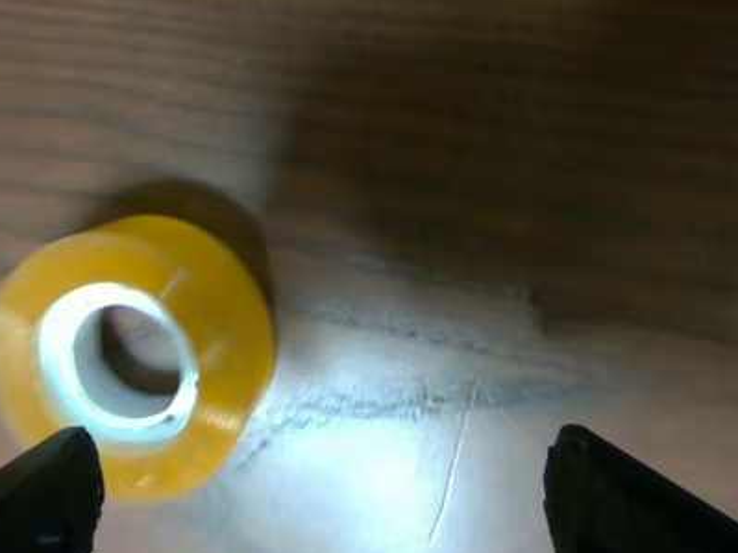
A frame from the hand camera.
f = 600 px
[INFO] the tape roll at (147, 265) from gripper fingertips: 0.050 m
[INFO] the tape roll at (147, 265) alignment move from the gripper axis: 0.032 m left / 0.023 m up
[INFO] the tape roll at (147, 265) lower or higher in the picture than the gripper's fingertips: higher
